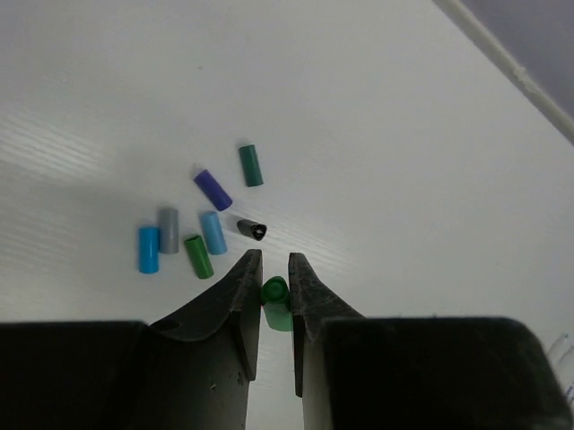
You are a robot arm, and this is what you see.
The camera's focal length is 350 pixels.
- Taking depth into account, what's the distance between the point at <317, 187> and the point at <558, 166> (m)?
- It comes to 0.362 m.
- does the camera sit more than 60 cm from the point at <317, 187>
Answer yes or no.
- no
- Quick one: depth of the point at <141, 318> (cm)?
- It's about 23.9 cm away.
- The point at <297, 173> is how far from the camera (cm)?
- The depth is 28.2 cm.
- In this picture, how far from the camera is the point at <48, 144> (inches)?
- The depth is 8.1 in.
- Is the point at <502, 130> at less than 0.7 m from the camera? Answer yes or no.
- yes
